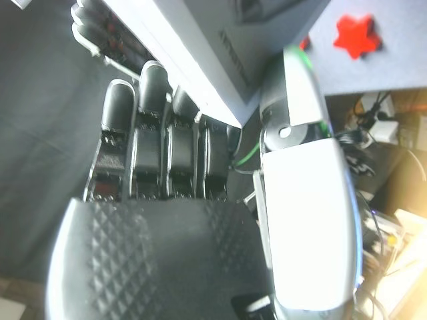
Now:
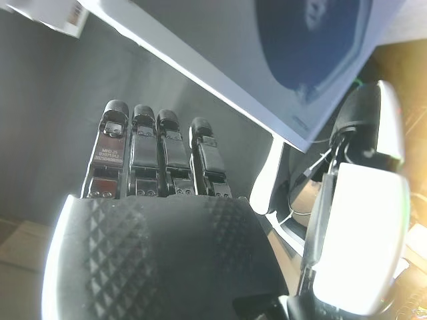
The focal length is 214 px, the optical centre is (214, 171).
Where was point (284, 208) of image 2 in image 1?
hidden
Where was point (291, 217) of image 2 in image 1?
hidden
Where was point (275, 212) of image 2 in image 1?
hidden
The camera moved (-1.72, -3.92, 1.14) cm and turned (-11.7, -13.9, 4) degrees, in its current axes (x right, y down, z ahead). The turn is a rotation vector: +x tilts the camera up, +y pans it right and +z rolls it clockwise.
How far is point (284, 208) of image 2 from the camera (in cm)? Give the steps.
In image 1: hidden, so can't triangulate
Depth by eye ≈ 52.9 cm
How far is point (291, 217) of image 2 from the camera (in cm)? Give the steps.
In image 1: hidden, so can't triangulate
Depth by eye ≈ 53.4 cm
